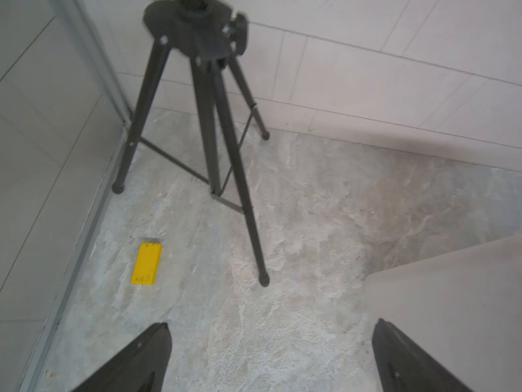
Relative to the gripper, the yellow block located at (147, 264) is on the left.
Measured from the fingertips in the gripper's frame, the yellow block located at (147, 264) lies 197 mm to the left, 143 mm down and 206 mm forward.
